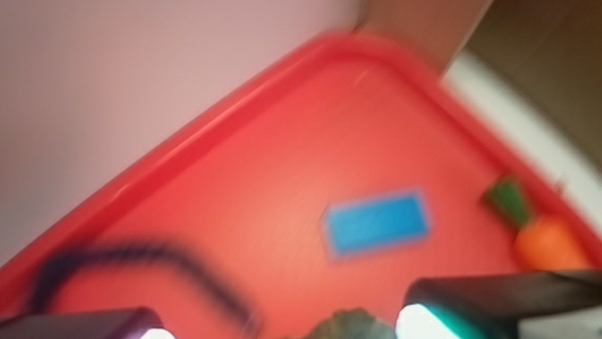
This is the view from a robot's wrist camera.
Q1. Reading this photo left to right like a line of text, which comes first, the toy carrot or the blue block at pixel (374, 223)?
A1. The blue block

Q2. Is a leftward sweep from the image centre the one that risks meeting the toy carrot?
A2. No

